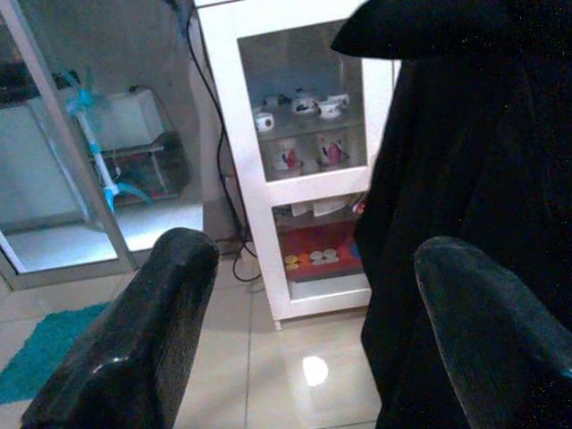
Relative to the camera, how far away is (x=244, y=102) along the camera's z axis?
72.5 cm

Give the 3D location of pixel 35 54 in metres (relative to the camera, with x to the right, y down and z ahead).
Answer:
(-0.702, -0.453, 1.001)

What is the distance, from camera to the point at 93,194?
1.189 metres

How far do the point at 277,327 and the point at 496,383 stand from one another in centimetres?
97.0

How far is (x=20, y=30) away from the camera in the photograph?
973mm

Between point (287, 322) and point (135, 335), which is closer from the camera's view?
point (135, 335)

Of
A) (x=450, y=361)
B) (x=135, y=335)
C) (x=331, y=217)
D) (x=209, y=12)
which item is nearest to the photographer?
(x=135, y=335)

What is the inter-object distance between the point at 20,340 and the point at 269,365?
2.571 feet

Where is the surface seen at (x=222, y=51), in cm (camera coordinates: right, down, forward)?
(-12.2, -30.7, 67.2)

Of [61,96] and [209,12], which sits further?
[61,96]

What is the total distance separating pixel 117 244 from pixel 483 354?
136.2 cm

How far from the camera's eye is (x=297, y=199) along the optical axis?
2.750 feet

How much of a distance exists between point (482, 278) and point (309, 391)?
87.0 cm

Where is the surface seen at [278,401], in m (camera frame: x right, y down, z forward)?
(-0.024, 0.427, 0.844)

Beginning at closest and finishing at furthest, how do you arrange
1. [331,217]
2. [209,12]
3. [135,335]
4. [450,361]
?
[135,335]
[450,361]
[209,12]
[331,217]

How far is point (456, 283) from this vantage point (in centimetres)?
8.2

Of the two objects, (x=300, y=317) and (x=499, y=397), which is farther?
(x=300, y=317)

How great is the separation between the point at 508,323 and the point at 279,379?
903 mm

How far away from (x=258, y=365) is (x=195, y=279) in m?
0.912

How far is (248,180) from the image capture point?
2.639ft

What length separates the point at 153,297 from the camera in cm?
6.7

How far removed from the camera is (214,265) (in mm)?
102

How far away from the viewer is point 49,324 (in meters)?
1.133
